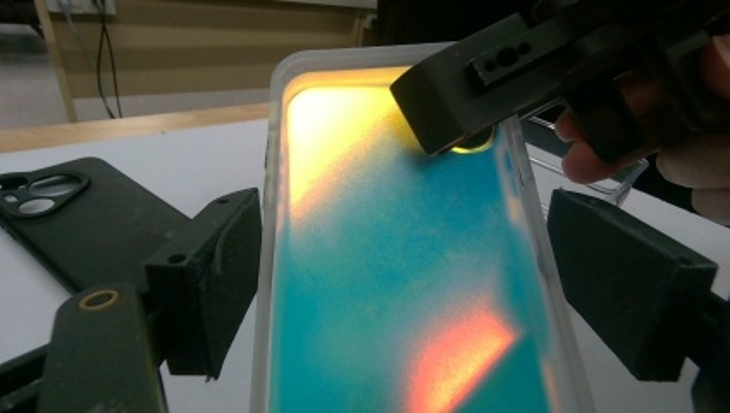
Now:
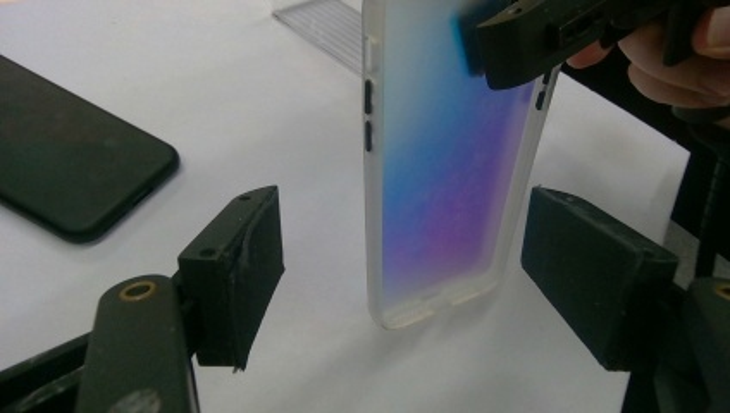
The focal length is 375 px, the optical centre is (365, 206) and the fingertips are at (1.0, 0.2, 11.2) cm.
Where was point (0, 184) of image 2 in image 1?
[63, 262]
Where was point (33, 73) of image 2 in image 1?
[131, 179]
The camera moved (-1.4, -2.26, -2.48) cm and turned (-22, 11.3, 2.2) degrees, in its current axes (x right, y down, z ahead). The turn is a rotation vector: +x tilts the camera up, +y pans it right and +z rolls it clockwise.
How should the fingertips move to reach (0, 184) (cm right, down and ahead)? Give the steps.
In image 1: (63, 262)
Lens distortion: small
Corrected for the turn = (63, 262) rotated by (22, -11.3, -2.2) degrees = (-89, 128)
Parallax in x = -89 - 0 = -89 px
Pixels from centre = -89 - 365 = -454 px
Depth = (focal length * move right - pixels from centre * move ahead) / parallax = (375 * (-1.4) - (-454) * (-2.48)) / (-89) = (-525 - 1125.92) / (-89) = -1650.92 / (-89) = 18.5 cm
Right of the camera = (x - centre x) * depth / focal length = (0 - 365) * 18.5 / 375 = -18.0 cm
Down from the camera = (y - centre y) * depth / focal length = (184 - 206) * 18.5 / 375 = -1.1 cm
Offset = (right, down, depth) - fingertips = (-18.0, -1.1, 18.5) - (1.0, 0.2, 11.2) = (-19.0, -1.3, 7.3) cm
Between the fingers? no
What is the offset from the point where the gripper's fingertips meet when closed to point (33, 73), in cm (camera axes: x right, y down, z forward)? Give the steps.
In image 1: (131, 179)
Lens distortion: small
Corrected for the turn = (131, 179) rotated by (22, -11.3, -2.2) degrees = (-31, 16)
Parallax in x = -31 - 33 = -64 px
Pixels from centre = -31 - 365 = -396 px
Depth = (focal length * move right - pixels from centre * move ahead) / parallax = (375 * (-1.4) - (-396) * (-2.48)) / (-64) = (-525 - 982.08) / (-64) = -1507.08 / (-64) = 23.5 cm
Right of the camera ≈ -21.0 cm
Down from the camera ≈ -8.5 cm
Offset = (right, down, depth) - fingertips = (-21.0, -8.5, 23.5) - (1.0, 0.2, 11.2) = (-22.0, -8.7, 12.3) cm
Between the fingers? no
